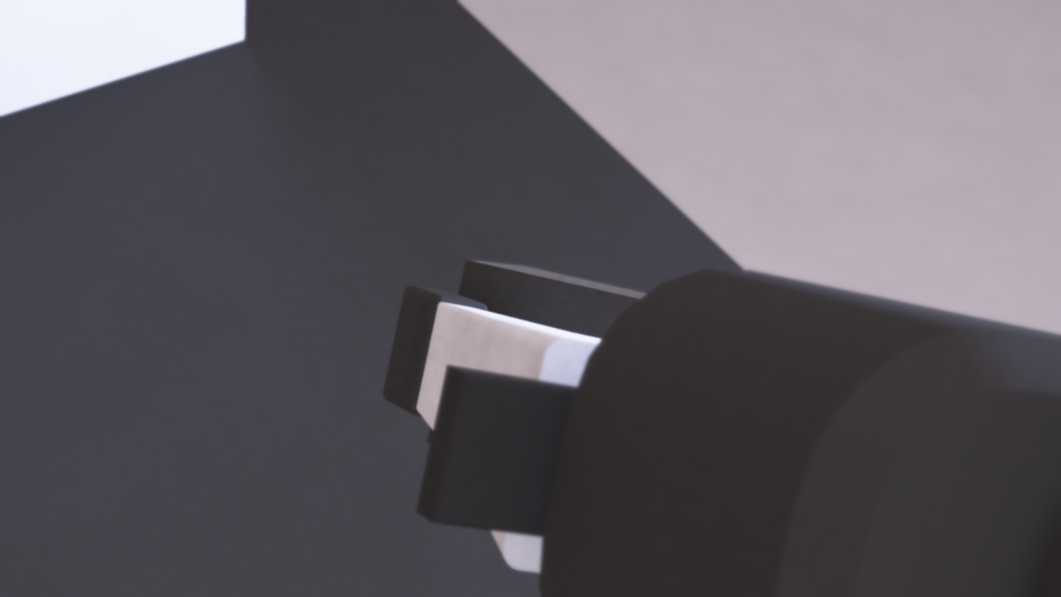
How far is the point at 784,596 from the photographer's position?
158 millimetres

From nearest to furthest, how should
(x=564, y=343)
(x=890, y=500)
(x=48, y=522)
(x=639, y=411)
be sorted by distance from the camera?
(x=890, y=500)
(x=639, y=411)
(x=564, y=343)
(x=48, y=522)

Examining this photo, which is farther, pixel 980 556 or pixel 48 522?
pixel 48 522

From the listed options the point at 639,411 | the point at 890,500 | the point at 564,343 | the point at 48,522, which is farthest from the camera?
the point at 48,522

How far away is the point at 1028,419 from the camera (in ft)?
0.529

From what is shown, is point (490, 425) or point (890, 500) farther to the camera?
point (490, 425)

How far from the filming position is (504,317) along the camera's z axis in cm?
27.8

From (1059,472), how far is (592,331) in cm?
14.6

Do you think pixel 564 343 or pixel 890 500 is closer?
pixel 890 500

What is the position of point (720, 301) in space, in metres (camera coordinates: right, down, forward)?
(0.019, 0.000, 0.188)

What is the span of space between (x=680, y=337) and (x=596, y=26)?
7.135 ft

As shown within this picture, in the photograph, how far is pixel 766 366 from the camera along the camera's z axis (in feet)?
0.563

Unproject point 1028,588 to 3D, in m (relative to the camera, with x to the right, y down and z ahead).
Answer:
(0.042, 0.025, 0.164)

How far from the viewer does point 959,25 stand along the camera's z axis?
2.430 meters

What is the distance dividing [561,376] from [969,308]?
189.8 centimetres

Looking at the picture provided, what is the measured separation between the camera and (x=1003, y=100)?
91.58 inches

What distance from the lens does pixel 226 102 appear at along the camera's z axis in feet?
2.804

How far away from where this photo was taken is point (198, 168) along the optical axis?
82.1 cm

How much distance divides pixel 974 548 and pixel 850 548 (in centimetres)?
1.2

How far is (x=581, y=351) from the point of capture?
0.209m

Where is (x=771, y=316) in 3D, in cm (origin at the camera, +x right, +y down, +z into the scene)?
(2.2, 0.2, 18.0)

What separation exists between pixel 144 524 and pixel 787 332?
0.537 meters
